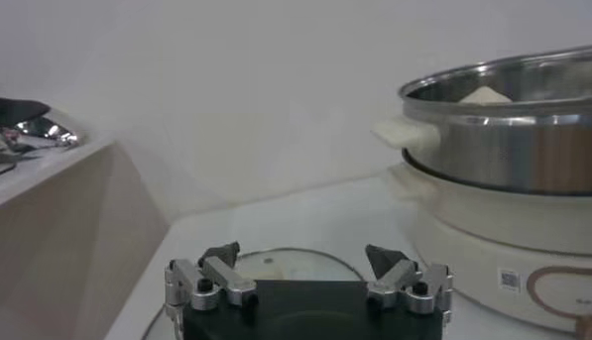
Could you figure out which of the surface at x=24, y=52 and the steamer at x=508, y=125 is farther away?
The surface at x=24, y=52.
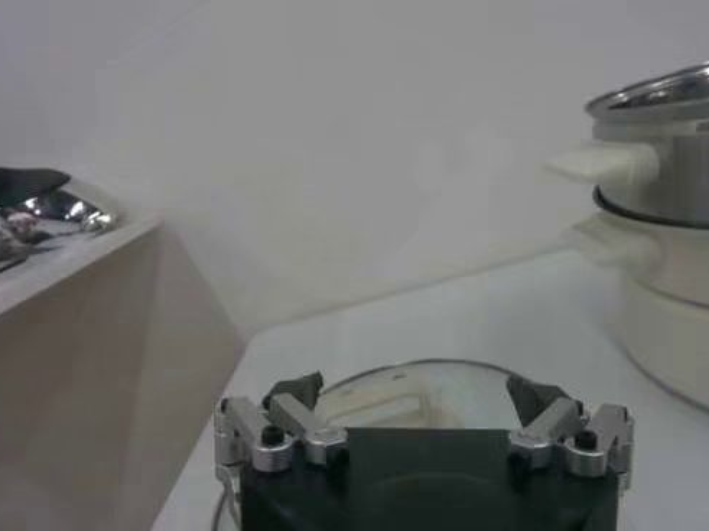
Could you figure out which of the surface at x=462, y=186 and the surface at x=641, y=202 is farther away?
The surface at x=462, y=186.
